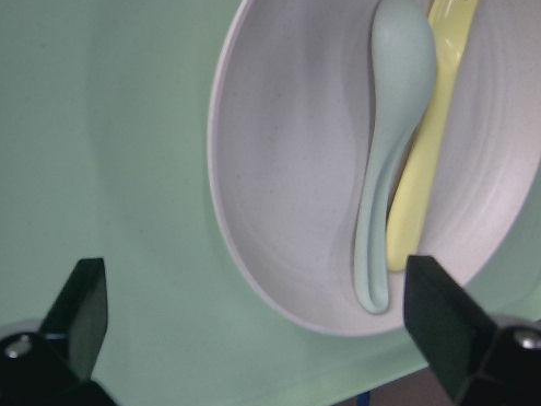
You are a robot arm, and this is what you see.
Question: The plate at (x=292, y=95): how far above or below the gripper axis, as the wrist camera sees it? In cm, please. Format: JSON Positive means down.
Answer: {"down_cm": -4.8}

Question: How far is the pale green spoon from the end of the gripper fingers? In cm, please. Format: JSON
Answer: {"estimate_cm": 11.7}

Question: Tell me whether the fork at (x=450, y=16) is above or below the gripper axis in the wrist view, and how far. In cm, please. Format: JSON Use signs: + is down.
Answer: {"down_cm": -8.2}

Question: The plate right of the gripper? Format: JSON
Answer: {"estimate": true}

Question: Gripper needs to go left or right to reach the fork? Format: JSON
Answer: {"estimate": "right"}

